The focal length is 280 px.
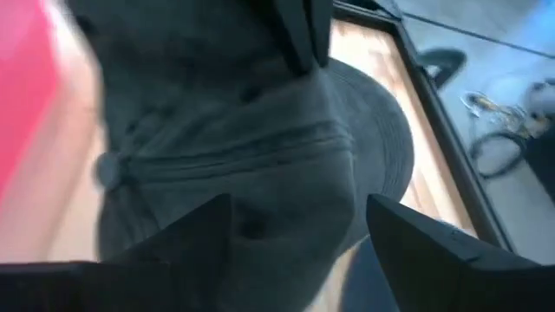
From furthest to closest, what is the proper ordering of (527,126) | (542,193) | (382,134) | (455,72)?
(527,126)
(542,193)
(455,72)
(382,134)

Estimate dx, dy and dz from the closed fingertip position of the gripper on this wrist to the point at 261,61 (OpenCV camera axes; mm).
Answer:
(-16, -56, 0)

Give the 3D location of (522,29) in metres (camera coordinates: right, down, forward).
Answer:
(2.957, -1.542, 3.355)

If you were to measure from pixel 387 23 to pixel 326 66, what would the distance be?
0.46 meters

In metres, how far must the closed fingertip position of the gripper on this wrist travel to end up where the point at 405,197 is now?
0.23

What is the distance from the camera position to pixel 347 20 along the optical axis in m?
0.47

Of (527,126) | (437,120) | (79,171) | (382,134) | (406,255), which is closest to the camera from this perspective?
(406,255)

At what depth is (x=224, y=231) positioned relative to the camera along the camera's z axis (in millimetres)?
93

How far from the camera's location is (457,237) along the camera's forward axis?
0.07 m

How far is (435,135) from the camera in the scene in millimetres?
372

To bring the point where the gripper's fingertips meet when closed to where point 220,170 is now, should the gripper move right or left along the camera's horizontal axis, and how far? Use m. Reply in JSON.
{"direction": "left", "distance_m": 0.032}

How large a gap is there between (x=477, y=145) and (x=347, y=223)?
2.18 m

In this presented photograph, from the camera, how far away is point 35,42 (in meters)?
0.21

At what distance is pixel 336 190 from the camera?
0.328 ft

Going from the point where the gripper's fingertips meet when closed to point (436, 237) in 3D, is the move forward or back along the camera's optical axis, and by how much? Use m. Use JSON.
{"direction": "back", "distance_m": 0.038}

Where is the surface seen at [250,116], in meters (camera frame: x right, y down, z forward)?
(-0.010, -0.016, 0.109)

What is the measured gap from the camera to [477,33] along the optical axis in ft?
9.59

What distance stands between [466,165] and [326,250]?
1.028ft

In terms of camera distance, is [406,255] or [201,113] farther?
[201,113]

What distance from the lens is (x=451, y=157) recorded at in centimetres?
34.7

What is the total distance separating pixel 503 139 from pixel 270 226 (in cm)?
230.9

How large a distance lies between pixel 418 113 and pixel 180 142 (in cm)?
36.9

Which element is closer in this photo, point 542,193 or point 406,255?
point 406,255

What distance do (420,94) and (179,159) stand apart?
1.305 feet

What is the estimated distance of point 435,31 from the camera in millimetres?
2660

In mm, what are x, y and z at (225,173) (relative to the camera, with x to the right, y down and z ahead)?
(-20, 6, 110)
